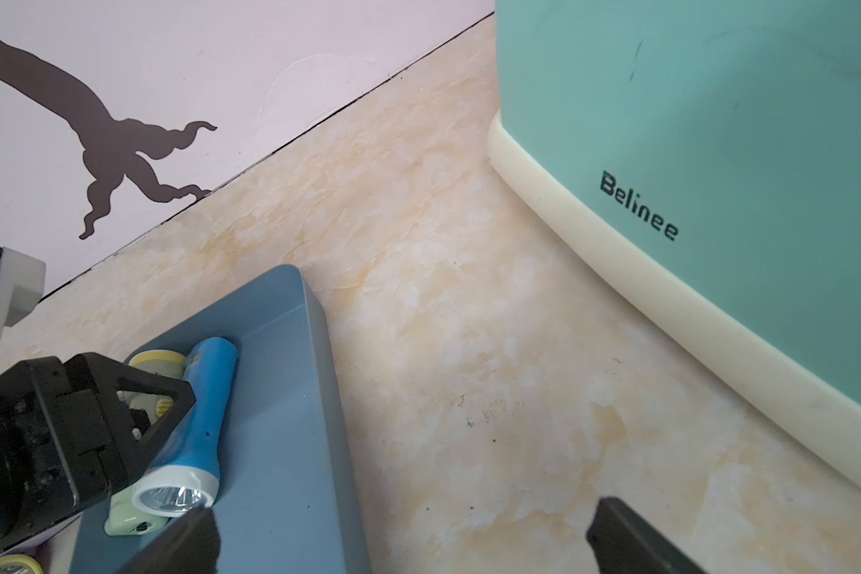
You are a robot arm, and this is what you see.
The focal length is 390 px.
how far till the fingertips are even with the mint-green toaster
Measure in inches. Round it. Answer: About 3 in along the axis.
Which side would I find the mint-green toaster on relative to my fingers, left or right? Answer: Easy: right.
